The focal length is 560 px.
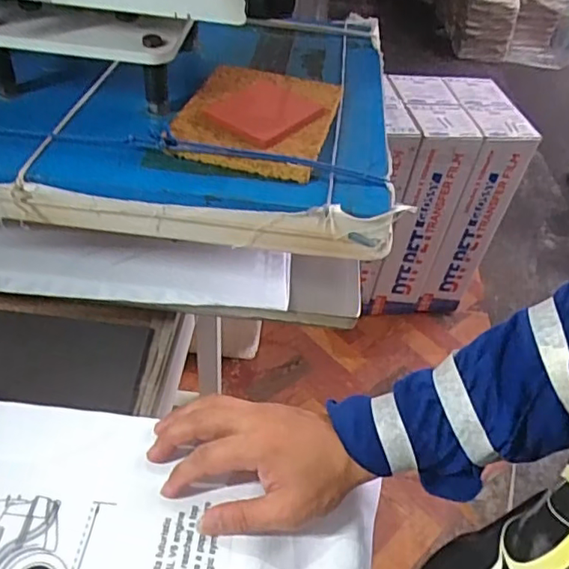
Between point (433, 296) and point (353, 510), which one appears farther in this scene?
point (433, 296)

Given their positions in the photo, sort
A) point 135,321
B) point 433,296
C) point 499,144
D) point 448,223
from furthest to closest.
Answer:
1. point 433,296
2. point 448,223
3. point 499,144
4. point 135,321

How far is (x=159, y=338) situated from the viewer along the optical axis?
65.0cm

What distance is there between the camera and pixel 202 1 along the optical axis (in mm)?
476

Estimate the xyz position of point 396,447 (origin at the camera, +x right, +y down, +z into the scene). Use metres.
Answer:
(0.080, 0.116, 0.398)

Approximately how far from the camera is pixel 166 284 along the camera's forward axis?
1.908 ft

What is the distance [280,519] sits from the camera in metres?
0.386

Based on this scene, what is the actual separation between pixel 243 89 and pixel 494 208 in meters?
1.189

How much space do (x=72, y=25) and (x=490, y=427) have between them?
1.624ft

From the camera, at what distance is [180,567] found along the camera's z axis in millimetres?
382

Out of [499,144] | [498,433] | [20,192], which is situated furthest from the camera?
[499,144]

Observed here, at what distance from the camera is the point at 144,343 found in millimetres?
633

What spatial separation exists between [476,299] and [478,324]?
89mm

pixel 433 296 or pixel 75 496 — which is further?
pixel 433 296

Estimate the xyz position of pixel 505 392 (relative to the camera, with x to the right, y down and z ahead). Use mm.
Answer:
(147, 72, 371)

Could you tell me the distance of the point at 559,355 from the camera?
0.360 metres

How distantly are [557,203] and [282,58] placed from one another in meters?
2.266

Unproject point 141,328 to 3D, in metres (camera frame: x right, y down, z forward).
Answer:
(-0.167, 0.051, 0.649)

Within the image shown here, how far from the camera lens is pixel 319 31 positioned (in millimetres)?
728

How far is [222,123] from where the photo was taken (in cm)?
52.7

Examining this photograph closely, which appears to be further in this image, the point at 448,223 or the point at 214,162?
the point at 448,223

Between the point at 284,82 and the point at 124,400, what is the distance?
0.379 metres

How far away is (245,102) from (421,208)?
1.067 m
